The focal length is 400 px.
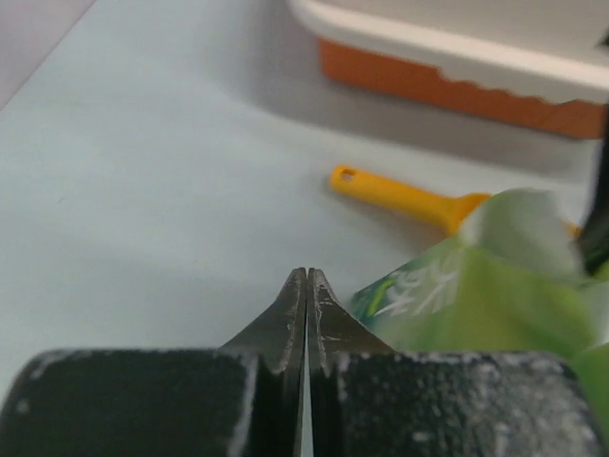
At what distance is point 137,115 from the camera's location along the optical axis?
39.3 cm

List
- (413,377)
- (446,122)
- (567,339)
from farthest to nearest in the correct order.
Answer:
(446,122) > (567,339) > (413,377)

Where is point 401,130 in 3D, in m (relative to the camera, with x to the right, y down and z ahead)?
(0.102, -0.103, 0.420)

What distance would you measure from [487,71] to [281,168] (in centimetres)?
20.3

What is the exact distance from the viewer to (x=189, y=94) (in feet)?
1.33

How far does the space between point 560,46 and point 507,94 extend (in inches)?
2.42

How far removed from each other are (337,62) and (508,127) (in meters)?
0.21

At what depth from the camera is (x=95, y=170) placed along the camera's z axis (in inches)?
14.60

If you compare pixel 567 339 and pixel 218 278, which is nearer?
pixel 567 339

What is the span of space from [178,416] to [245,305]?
322 mm

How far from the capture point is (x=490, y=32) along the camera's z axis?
0.33 metres

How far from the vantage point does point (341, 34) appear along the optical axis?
13.02 inches

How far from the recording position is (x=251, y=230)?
36.8cm

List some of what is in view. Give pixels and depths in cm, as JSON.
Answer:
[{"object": "bag", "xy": [473, 288], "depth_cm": 16.1}]

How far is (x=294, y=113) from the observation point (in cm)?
41.1

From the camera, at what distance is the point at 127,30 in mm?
422

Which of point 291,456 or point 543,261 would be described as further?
point 543,261

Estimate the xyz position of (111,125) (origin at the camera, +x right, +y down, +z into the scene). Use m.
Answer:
(-0.185, -0.099, 0.387)
